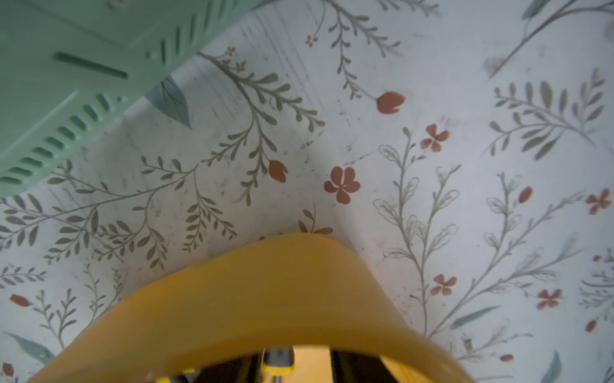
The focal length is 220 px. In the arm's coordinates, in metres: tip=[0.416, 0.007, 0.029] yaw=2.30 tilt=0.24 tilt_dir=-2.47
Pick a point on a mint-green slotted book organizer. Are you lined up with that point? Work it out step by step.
Mint-green slotted book organizer: pixel (86, 53)
Where the gripper would land: (298, 278)
Gap right in the picture ≈ -0.060 m
Gap up in the picture ≈ 0.089 m
Picture right, in the arm's axes = (cos(yaw), sin(yaw)) = (cos(2.30), sin(2.30)) = (-0.666, 0.746)
Picture up, in the arm's axes = (-sin(yaw), cos(yaw)) = (-0.746, -0.666)
Move = gap right × picture right + gap up × picture up = -0.060 × (-0.666, 0.746) + 0.089 × (-0.746, -0.666) = (-0.026, -0.104) m
Goal = tip + move = (0.416, 0.007) + (-0.026, -0.104) = (0.390, -0.097) m
Length of the move = √((-0.026)² + (-0.104)²) = 0.107 m
Lined up (within 0.02 m)? 0.107 ≥ 0.02, so no
